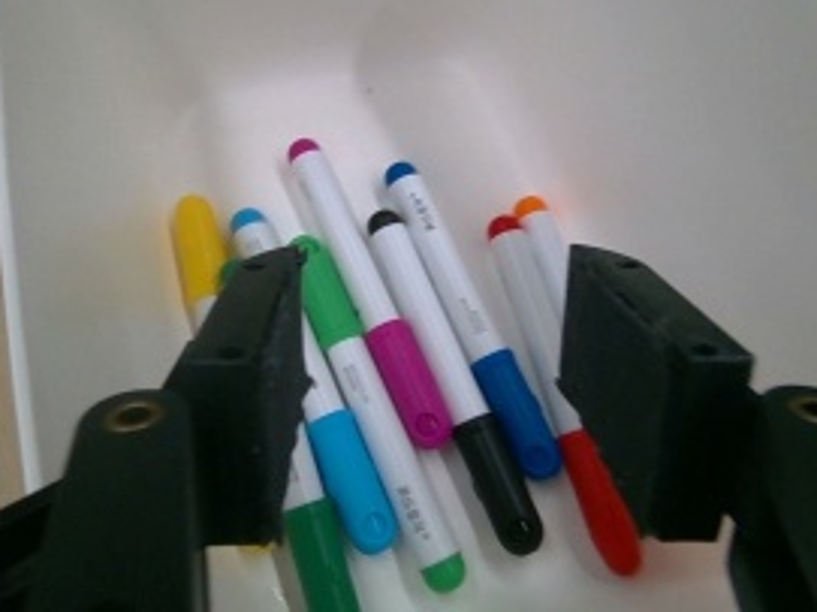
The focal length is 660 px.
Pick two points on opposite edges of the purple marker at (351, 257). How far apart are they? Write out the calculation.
Real span: about 13.3 cm
Endpoints: (298, 144), (439, 444)
Span in pixels = sqrt((439 - 298)^2 + (444 - 144)^2) = 331 px
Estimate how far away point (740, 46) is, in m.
0.181
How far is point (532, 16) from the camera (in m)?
0.268
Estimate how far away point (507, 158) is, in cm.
29.2
